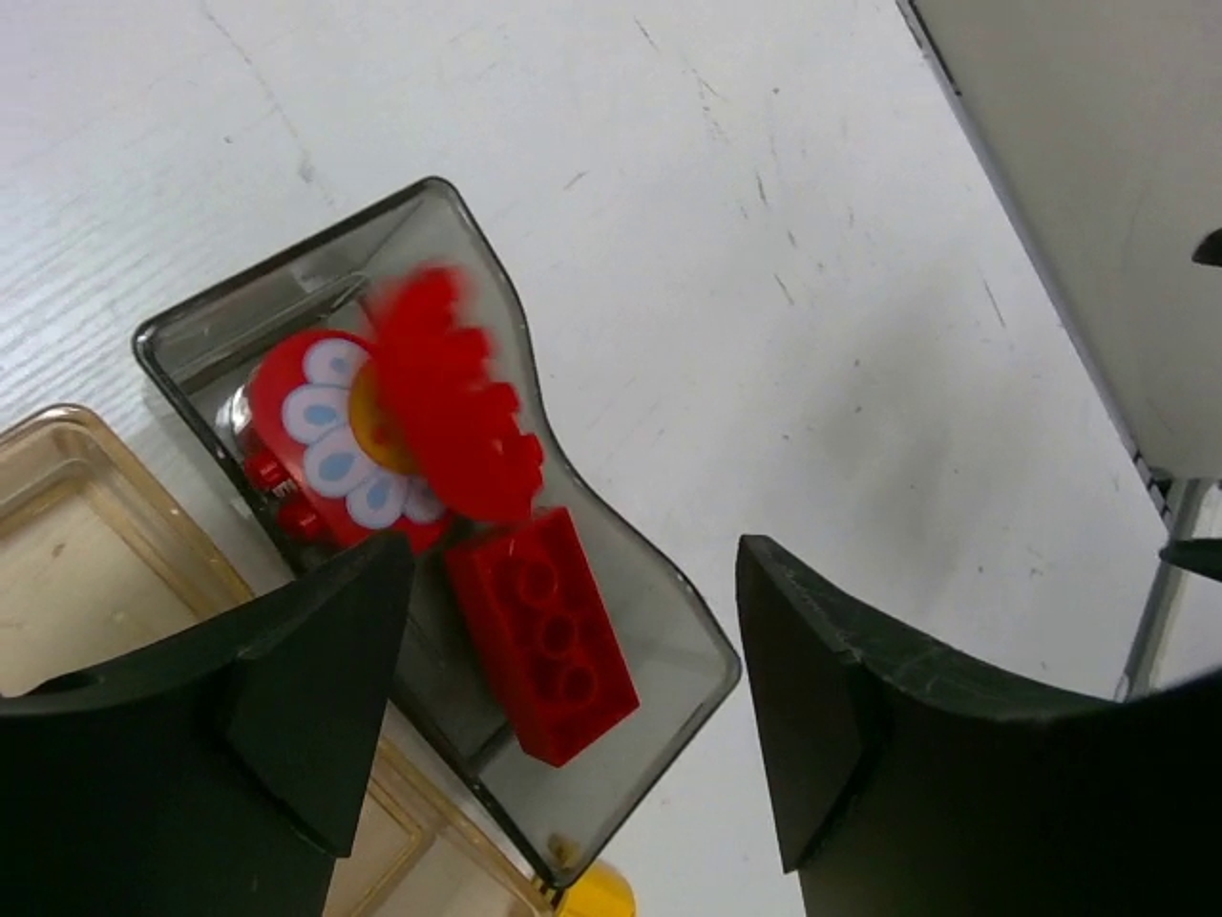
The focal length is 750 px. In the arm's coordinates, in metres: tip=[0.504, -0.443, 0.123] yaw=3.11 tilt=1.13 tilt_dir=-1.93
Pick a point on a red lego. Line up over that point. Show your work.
Red lego: pixel (541, 629)
Where the gripper would land: (460, 554)
Offset right in the image ≈ 0.023 m
Offset up in the image ≈ -0.019 m
Image right, in the arm's axes = (cos(yaw), sin(yaw)) = (cos(3.11), sin(3.11)) = (-1.000, 0.032)
Image up, in the arm's axes = (-sin(yaw), cos(yaw)) = (-0.032, -1.000)
Move = offset right · image right + offset up · image up = 0.023 · (-1.000, 0.032) + (-0.019) · (-0.032, -1.000) = (-0.022, 0.020) m
Target = tip + move = (0.504, -0.443) + (-0.022, 0.020) = (0.482, -0.423) m
Length of the move = √((-0.022)² + 0.020²) = 0.030 m
Already lined up (within 0.02 m)? 0.030 ≥ 0.02, so no
